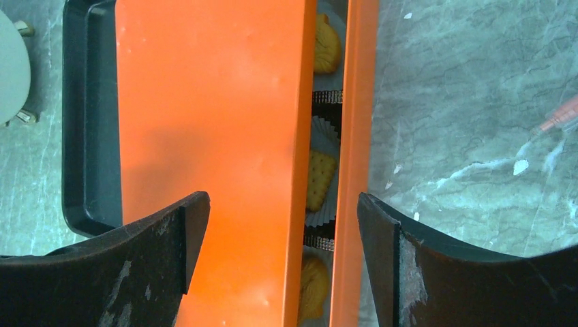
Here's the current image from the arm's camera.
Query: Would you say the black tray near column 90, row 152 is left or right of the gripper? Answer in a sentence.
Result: The black tray near column 90, row 152 lies to the gripper's left.
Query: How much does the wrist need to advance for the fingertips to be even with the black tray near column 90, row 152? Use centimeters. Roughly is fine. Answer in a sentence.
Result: In the pointing direction, the distance still to close between the jaws and the black tray near column 90, row 152 is 21 cm.
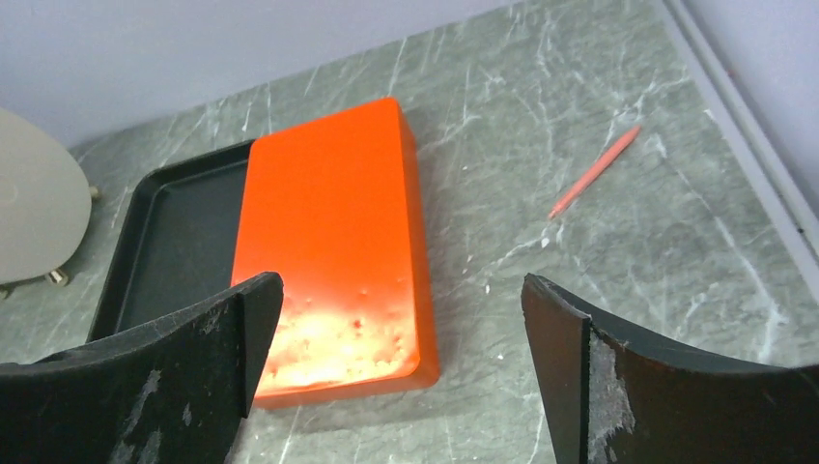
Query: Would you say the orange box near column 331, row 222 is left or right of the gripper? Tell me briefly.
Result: The orange box lies to the gripper's left.
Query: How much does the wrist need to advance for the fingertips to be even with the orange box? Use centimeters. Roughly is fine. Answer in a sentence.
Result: In the pointing direction, the distance still to close between the jaws and the orange box is 20 cm.
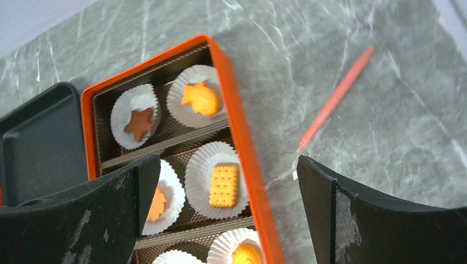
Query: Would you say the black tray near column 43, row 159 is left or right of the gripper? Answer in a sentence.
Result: The black tray near column 43, row 159 lies to the gripper's left.
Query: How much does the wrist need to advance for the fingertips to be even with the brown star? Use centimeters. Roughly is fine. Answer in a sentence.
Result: In the pointing direction, the distance still to close between the jaws and the brown star is 13 cm.
